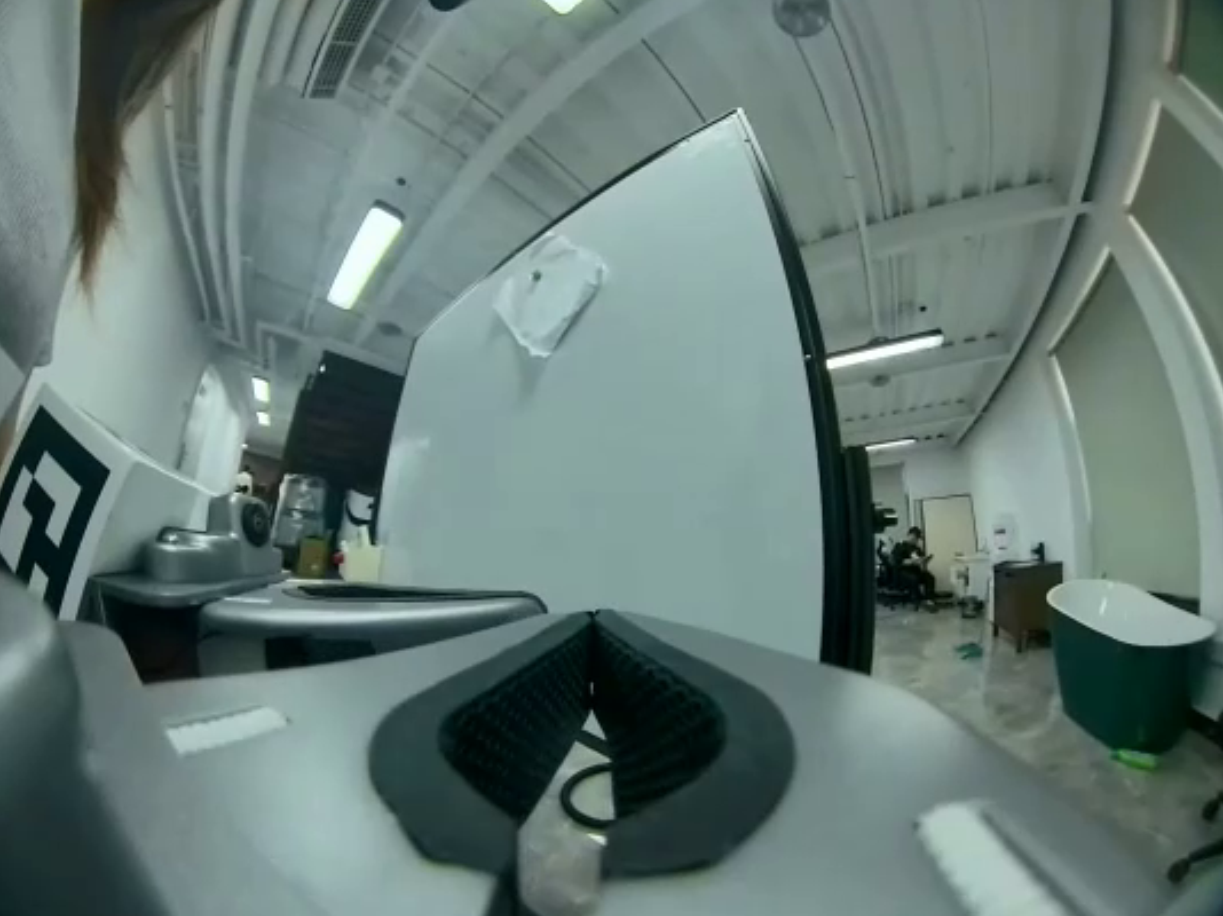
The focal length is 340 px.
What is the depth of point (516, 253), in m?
0.74
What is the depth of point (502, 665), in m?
0.07
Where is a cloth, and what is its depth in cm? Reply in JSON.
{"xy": [548, 296], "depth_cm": 55.7}
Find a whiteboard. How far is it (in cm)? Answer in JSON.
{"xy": [621, 443], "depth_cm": 39.1}
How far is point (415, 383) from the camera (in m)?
1.01
